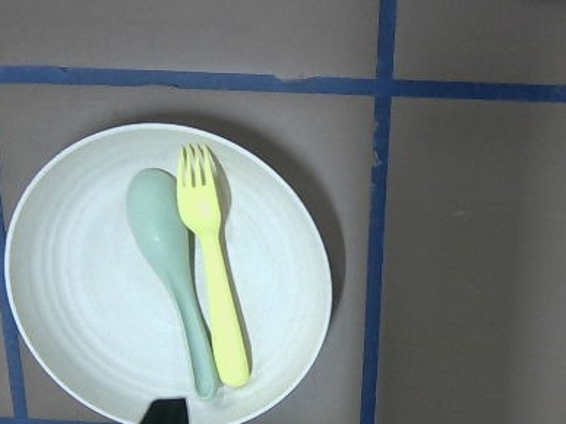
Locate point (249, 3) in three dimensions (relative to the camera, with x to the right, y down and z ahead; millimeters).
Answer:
(-19, -119, 399)

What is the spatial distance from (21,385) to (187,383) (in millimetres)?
119

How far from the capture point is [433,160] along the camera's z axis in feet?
1.339

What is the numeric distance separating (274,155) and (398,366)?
0.527 ft

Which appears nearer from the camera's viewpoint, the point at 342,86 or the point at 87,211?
the point at 342,86

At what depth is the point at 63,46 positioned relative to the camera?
16.48 inches

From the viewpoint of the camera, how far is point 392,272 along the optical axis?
430mm

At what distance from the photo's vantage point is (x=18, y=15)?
0.417m

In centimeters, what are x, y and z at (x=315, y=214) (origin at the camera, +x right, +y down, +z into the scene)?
(2.0, 0.1, 42.7)

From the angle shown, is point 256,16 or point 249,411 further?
point 249,411

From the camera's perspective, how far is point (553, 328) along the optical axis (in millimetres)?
425

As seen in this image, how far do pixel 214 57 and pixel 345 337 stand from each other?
193mm

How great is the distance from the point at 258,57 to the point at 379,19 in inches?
2.89

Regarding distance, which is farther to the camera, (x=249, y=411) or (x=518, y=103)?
(x=249, y=411)

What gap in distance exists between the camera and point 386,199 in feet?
1.372

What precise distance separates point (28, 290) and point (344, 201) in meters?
0.202

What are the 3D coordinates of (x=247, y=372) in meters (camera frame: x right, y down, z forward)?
(-0.023, 0.104, 0.442)

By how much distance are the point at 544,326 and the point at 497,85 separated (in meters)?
0.157

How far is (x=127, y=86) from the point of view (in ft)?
1.379

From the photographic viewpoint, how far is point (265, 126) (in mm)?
416

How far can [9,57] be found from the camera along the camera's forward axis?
42.4 centimetres
